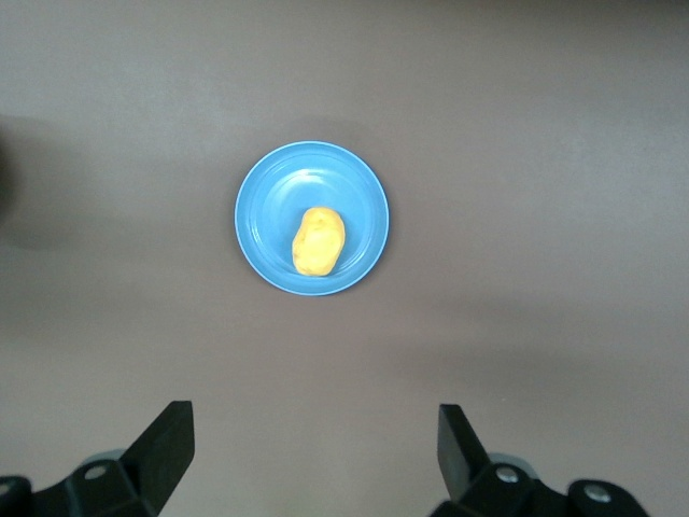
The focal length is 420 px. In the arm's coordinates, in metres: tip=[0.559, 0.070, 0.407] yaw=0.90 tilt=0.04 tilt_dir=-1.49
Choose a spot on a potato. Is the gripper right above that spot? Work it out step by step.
Potato: pixel (319, 240)
Where the gripper would land: (345, 262)
Offset right in the picture ≈ -0.030 m
Offset up in the picture ≈ 0.033 m
Picture right, in the arm's axes = (cos(yaw), sin(yaw)) = (cos(0.90), sin(0.90)) = (0.622, 0.783)
Picture up, in the arm's axes = (-sin(yaw), cos(yaw)) = (-0.783, 0.622)
Move = offset right × picture right + offset up × picture up = -0.030 × (0.622, 0.783) + 0.033 × (-0.783, 0.622) = (-0.044, -0.003) m
New position = tip + move = (0.559, 0.070) + (-0.044, -0.003) = (0.515, 0.067) m
Length of the move = √((-0.044)² + (-0.003)²) = 0.044 m
Lined up (within 0.02 m)? 0.044 ≥ 0.02, so no
